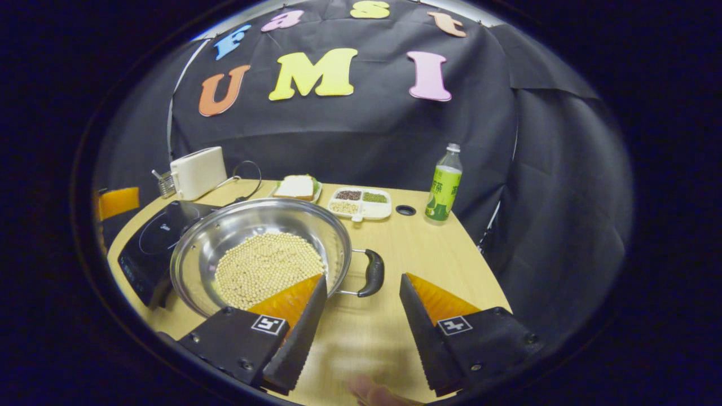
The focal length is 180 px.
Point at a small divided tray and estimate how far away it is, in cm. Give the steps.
Location: (350, 206)
Edges: (328, 204), (391, 204)
Size in pixels = 391 - 328 = 63 px
Real size ≈ 17.2 cm
Distance from the camera = focal length · real size / size in pixels = 180 · 17.2 / 63 = 49.1 cm
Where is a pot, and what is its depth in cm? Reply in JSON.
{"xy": [246, 219], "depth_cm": 29.2}
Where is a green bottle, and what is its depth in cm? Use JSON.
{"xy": [447, 175], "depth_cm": 36.9}
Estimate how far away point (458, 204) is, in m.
0.771
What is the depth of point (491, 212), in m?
0.774
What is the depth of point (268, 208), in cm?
30.8
